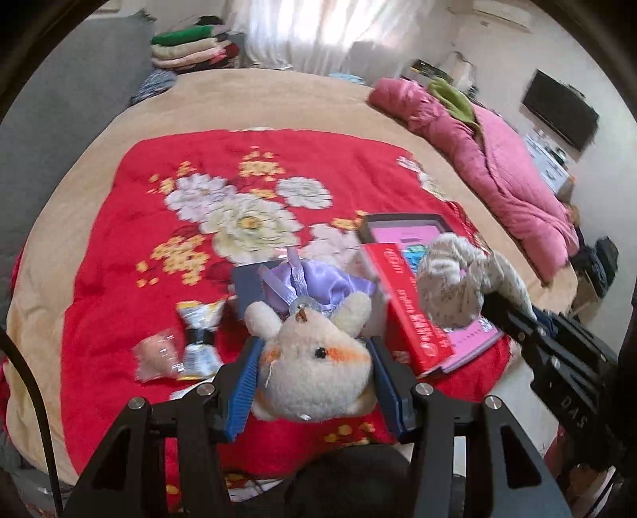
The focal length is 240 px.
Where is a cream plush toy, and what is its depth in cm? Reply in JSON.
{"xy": [315, 369], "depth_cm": 9.3}
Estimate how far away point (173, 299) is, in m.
0.294
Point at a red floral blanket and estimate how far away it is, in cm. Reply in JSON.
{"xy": [193, 205], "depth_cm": 40.6}
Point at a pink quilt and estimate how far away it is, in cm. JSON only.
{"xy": [501, 171], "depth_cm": 66.9}
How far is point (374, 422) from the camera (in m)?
0.270
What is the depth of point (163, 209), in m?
0.384
